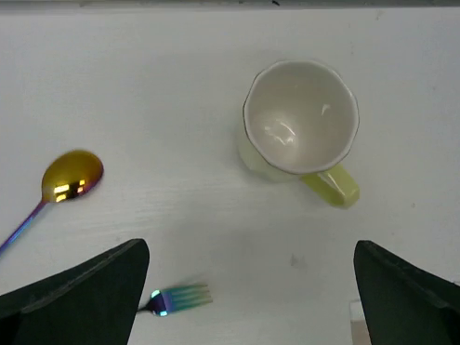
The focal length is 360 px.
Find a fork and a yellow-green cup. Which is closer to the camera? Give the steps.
Fork: pixel (177, 298), depth ≈ 34.1 cm
Yellow-green cup: pixel (298, 129), depth ≈ 28.7 cm
Depths: 28.7 < 34.1
Closer: yellow-green cup
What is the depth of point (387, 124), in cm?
38.7
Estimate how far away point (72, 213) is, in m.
0.330
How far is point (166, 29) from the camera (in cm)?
35.3
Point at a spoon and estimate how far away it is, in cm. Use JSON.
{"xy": [71, 176], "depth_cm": 32.1}
